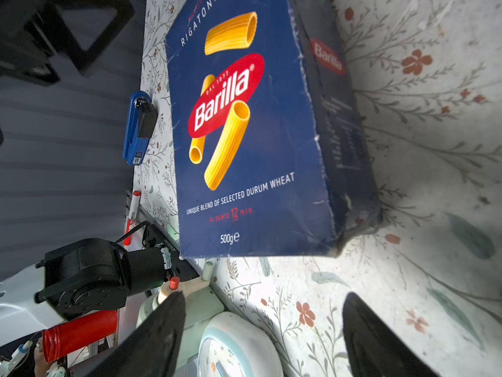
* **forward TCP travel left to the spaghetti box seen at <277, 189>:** 33 millimeters.
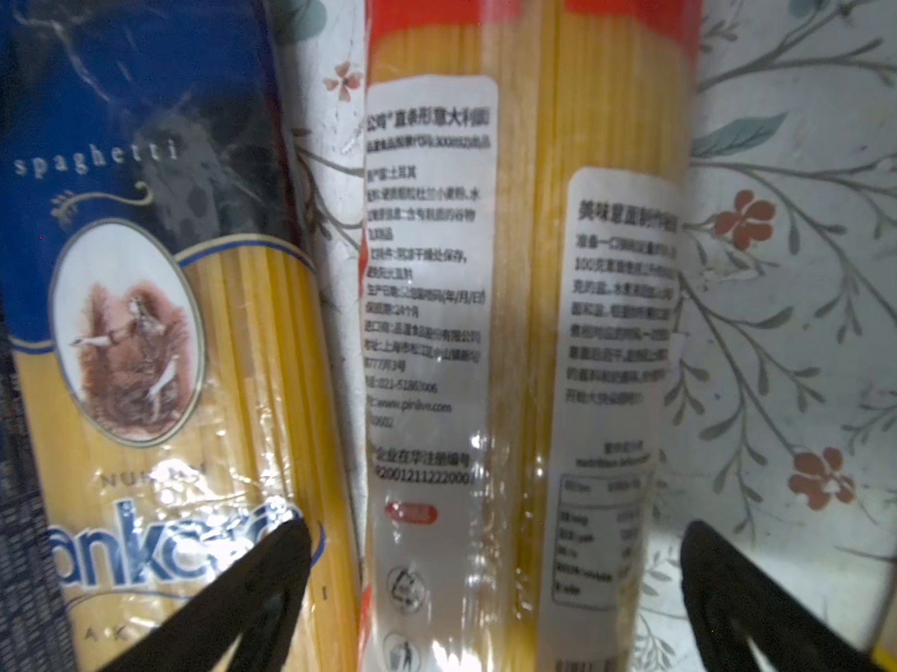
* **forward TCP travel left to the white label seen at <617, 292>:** 16 millimeters.
